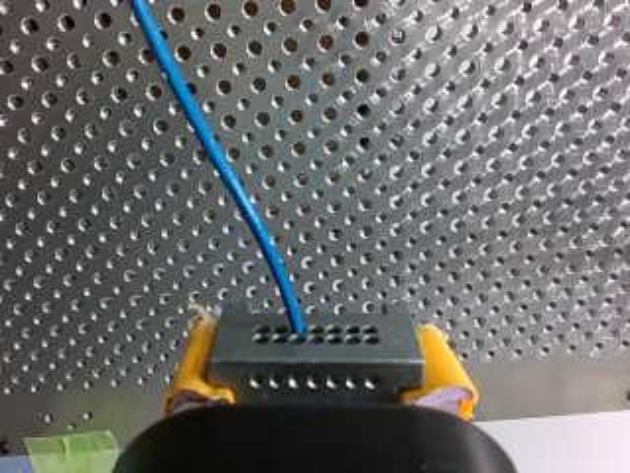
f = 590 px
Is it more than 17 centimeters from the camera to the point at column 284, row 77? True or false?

True

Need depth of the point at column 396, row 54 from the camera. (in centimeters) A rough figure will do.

~34 centimeters

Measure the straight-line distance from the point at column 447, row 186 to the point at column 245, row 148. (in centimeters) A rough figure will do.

~13 centimeters

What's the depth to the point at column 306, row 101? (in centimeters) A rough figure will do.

~35 centimeters

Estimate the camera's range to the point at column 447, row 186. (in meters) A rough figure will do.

~0.38 meters

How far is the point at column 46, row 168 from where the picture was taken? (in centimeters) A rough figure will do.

~36 centimeters

